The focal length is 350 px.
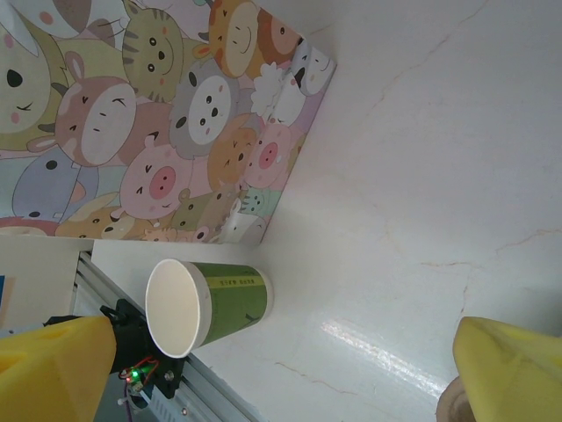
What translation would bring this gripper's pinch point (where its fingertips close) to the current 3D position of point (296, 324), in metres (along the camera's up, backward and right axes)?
(-0.083, -0.260, 0.016)

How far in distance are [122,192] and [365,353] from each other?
24.0 centimetres

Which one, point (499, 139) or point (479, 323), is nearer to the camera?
point (479, 323)

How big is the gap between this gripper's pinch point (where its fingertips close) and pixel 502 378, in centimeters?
5.1

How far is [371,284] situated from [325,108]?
0.179 meters

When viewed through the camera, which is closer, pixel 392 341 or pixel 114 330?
pixel 392 341

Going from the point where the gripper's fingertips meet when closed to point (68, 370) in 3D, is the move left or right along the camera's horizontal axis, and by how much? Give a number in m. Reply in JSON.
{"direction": "left", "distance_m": 0.048}

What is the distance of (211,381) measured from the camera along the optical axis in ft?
1.423

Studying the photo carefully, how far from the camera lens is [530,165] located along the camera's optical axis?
0.773 feet

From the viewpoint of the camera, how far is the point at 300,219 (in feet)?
1.184

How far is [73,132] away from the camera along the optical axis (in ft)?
0.651

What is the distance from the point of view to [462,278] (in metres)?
0.257

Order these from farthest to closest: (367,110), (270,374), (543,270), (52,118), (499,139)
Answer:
(270,374)
(367,110)
(499,139)
(543,270)
(52,118)

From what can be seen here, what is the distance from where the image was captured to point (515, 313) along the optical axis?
23.5cm

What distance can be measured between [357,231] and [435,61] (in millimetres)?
158

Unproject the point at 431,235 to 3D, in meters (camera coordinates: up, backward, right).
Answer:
(-0.019, -0.275, 0.122)

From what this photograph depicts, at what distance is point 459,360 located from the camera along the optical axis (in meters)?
0.093

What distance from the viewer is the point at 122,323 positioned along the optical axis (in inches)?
20.98

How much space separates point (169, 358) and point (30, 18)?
0.429 meters

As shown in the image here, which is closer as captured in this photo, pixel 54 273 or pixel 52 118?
pixel 52 118

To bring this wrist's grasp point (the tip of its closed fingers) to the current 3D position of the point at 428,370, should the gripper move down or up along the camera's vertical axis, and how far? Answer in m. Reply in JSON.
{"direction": "down", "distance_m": 0.091}

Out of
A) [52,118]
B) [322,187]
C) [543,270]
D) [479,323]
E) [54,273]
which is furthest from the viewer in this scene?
[54,273]

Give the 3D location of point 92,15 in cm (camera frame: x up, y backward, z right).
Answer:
(10.4, -18.1, -9.9)

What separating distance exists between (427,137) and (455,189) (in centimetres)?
4.9

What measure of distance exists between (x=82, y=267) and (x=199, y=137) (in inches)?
23.79

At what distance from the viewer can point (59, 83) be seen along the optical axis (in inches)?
7.16

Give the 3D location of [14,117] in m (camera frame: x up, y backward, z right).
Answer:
(0.048, -0.175, -0.135)
